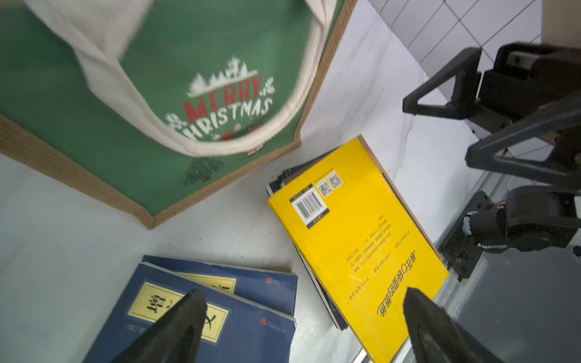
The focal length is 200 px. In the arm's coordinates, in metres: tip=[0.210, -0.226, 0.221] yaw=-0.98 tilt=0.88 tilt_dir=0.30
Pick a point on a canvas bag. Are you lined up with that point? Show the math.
Canvas bag: pixel (224, 78)
Spot straight below the gripper: (254, 277)
Gap right in the image ≈ -0.049 m
Gap up in the image ≈ 0.129 m
Image right, in the arm's axes = (cos(yaw), sin(yaw)) = (cos(-0.98), sin(-0.98)) = (0.557, -0.830)
Image up, in the arm's axes = (-sin(yaw), cos(yaw)) = (0.830, 0.557)
Move = gap right * image right + gap up * image up = -0.049 * (0.557, -0.830) + 0.129 * (0.830, 0.557) = (0.080, 0.113) m
New position = tip + move = (0.210, -0.226) + (0.080, 0.113) = (0.290, -0.113) m
Distance to move = sqrt(0.080^2 + 0.113^2) = 0.138 m
Lined up (within 0.02 m)? 0.138 >= 0.02, so no
